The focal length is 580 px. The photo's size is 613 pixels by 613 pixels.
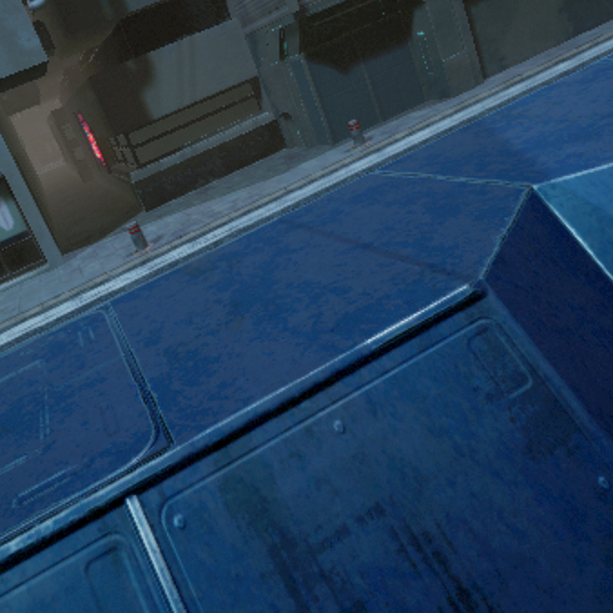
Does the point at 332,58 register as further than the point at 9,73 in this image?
Yes

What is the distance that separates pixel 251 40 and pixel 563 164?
13187 millimetres

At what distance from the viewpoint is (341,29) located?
12264 millimetres

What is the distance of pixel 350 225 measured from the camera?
2.10 m

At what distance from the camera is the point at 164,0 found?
12.8 m

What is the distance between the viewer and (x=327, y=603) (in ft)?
4.00

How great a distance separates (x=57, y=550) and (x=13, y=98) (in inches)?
934

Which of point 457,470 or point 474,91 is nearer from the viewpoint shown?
point 457,470

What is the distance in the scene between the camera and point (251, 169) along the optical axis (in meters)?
14.0

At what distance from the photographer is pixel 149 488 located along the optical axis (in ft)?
3.99

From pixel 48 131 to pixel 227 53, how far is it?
40.7 metres

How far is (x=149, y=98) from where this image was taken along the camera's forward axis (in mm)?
13037

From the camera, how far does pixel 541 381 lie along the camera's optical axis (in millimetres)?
1428

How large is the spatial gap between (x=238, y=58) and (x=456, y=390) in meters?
14.0

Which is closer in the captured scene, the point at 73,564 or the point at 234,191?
the point at 73,564

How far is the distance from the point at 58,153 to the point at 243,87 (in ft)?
133

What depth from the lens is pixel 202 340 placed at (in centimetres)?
167

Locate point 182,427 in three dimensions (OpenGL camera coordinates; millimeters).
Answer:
(-283, -261, -1310)

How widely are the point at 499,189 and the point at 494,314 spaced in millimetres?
647

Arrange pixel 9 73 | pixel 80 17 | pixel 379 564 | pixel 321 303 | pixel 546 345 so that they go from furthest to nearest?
pixel 80 17 > pixel 9 73 > pixel 321 303 > pixel 546 345 > pixel 379 564

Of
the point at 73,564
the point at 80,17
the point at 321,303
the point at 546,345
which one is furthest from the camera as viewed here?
the point at 80,17

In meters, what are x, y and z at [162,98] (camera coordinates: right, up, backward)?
(-3.50, 5.04, -13.17)

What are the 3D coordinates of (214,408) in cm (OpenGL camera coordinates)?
(-21, -22, -133)
